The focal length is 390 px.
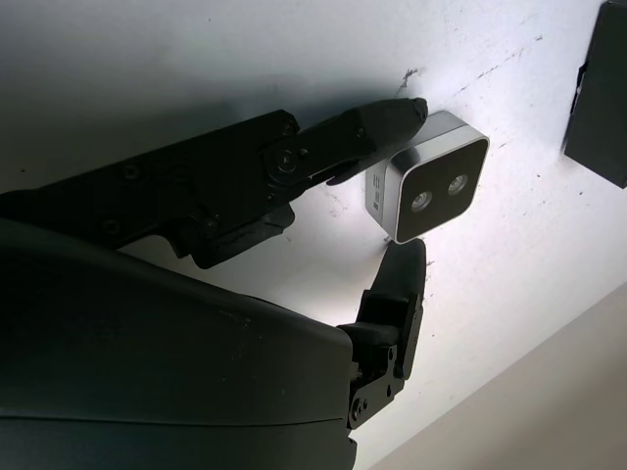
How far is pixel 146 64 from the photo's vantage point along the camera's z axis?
0.098 meters

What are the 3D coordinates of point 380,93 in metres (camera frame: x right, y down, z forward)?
(0.021, -0.051, 0.136)

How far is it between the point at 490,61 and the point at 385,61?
51 mm

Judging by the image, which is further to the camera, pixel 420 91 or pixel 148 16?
pixel 420 91

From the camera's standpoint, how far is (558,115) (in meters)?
0.199

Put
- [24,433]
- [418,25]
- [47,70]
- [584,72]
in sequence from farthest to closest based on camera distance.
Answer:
[584,72], [418,25], [47,70], [24,433]

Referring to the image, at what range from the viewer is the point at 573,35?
6.53 inches

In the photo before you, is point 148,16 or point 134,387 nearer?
point 134,387

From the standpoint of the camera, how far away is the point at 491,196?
0.689 ft

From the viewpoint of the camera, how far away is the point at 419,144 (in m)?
0.136

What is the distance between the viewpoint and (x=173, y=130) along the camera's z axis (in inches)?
4.27

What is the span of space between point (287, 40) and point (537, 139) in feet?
0.509

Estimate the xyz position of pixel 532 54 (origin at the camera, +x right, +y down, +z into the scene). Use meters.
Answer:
(0.089, -0.077, 0.161)

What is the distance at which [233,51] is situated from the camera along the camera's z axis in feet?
0.348

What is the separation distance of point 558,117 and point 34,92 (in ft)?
0.733

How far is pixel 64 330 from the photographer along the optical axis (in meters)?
0.047

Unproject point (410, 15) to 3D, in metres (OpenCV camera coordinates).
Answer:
(0.029, -0.071, 0.123)

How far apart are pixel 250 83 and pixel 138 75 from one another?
0.030 m

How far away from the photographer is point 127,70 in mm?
97

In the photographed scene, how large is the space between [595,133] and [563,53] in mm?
55

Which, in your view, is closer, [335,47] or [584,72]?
[335,47]

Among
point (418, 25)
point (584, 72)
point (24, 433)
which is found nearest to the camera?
point (24, 433)
